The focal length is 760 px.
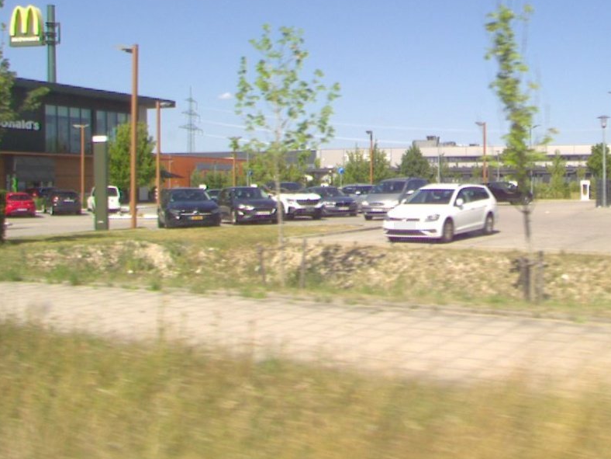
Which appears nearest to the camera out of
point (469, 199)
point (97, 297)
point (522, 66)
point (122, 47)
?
point (97, 297)

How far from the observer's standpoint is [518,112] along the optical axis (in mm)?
10965

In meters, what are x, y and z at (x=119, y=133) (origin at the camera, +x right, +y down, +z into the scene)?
(-9.66, -4.92, 42.16)

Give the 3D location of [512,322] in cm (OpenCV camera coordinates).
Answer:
(216, 94, 777)

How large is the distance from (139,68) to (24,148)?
38.9m

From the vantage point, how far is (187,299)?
10421 millimetres

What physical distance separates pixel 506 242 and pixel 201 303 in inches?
453

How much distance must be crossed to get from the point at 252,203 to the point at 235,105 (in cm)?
1420

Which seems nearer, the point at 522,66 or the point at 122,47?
the point at 522,66

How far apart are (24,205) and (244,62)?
3571cm

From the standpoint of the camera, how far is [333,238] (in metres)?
22.0

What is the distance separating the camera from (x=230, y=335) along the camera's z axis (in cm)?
791

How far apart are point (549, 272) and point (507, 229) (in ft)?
27.9

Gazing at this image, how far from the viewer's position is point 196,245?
20.8m

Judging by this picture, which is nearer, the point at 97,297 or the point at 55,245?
the point at 97,297

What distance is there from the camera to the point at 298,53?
14906 mm

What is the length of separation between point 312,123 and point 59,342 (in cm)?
861

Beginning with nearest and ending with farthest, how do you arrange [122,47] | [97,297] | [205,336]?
[205,336]
[97,297]
[122,47]

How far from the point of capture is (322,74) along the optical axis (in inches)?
617

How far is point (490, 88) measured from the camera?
12.0 metres

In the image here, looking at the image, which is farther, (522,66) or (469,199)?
(469,199)

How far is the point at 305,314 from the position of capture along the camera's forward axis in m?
8.82

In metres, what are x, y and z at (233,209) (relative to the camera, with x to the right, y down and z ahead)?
(-2.70, -0.77, 30.13)
